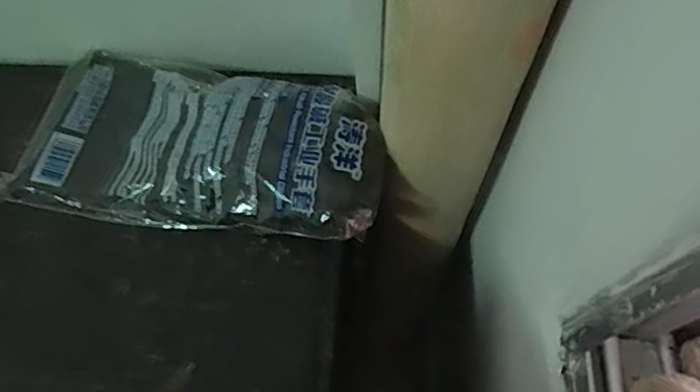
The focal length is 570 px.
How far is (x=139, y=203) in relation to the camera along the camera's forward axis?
20.59 inches

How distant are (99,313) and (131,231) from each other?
0.255 ft

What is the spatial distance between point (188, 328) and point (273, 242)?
10.5 cm

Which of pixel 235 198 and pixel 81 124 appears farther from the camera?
pixel 81 124

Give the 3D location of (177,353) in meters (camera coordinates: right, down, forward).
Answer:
(-0.147, 0.133, 0.484)

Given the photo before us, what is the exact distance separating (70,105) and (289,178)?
10.06 inches

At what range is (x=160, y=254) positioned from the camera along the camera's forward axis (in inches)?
20.77

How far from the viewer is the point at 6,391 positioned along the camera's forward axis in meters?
0.481

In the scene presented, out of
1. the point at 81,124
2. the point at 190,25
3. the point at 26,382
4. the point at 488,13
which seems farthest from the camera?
the point at 190,25

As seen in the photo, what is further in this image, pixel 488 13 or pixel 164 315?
pixel 164 315

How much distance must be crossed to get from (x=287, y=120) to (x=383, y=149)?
90mm

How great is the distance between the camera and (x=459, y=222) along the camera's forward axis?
62.3 cm

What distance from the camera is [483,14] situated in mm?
329

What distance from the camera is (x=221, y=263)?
52.1 cm

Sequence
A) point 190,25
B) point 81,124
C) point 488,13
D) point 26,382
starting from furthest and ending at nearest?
point 190,25
point 81,124
point 26,382
point 488,13

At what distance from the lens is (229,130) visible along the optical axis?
1.664 ft

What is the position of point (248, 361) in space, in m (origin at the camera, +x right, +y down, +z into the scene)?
(-0.089, 0.144, 0.497)

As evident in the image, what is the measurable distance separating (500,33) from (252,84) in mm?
264

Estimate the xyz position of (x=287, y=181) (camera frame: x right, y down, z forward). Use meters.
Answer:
(-0.053, -0.012, 0.482)

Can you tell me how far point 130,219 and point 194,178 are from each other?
7.7cm

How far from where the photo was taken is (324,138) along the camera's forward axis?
49.0cm

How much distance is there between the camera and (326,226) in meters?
0.483

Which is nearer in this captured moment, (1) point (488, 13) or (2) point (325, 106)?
(1) point (488, 13)
